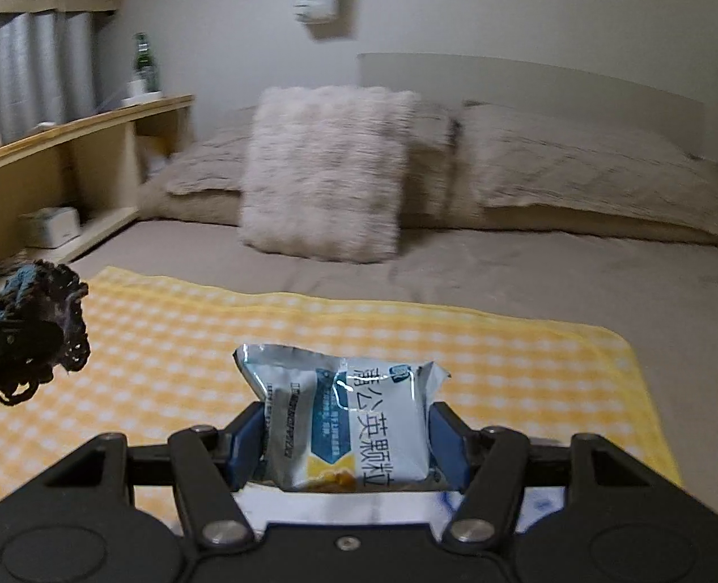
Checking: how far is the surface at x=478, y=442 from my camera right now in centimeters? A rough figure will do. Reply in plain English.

I'd estimate 10 cm.

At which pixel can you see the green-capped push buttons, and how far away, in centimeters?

The camera can't see the green-capped push buttons from here.

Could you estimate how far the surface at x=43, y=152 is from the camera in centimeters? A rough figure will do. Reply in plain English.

Somewhere near 88 cm.

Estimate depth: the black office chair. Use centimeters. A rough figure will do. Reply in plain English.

I don't see a black office chair.

